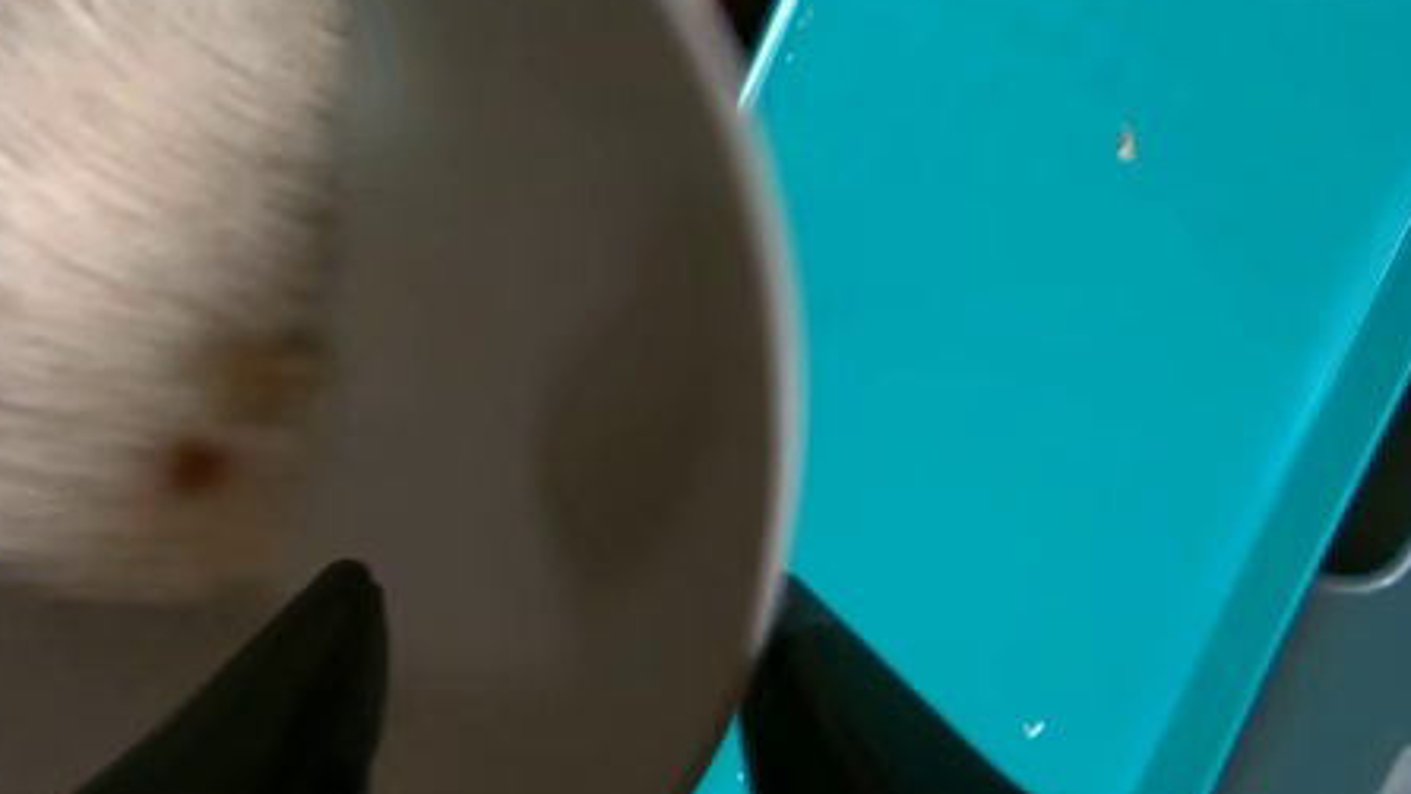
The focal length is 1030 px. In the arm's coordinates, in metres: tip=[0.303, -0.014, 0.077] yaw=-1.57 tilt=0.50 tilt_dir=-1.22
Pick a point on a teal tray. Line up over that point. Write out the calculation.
Teal tray: pixel (1146, 162)
Spot straight below the gripper: (314, 319)
Gap right in the picture ≈ 0.212 m
Gap up in the picture ≈ 0.008 m
Picture right, in the arm's axes = (cos(yaw), sin(yaw)) = (cos(-1.57), sin(-1.57)) = (0.001, -1.000)
Picture up, in the arm's axes = (-sin(yaw), cos(yaw)) = (1.000, 0.001)
Move = gap right * picture right + gap up * picture up = 0.212 * (0.001, -1.000) + 0.008 * (1.000, 0.001) = (0.008, -0.212) m
Target = tip + move = (0.303, -0.014) + (0.008, -0.212) = (0.311, -0.226) m
Distance to move = sqrt(0.008^2 + (-0.212)^2) = 0.212 m
Already lined up (within 0.02 m)? 0.212 >= 0.02, so no
